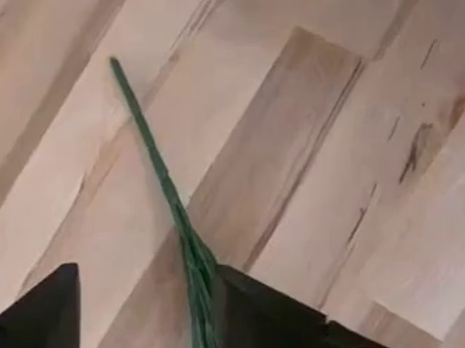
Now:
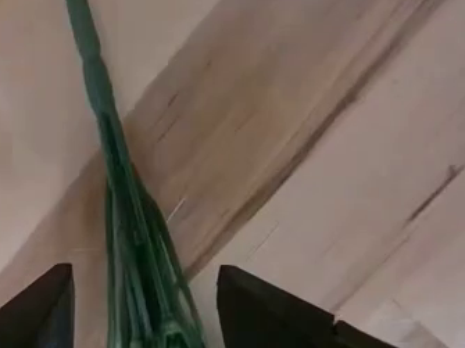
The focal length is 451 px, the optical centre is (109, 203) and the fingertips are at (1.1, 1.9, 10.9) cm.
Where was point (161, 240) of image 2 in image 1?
[207, 266]
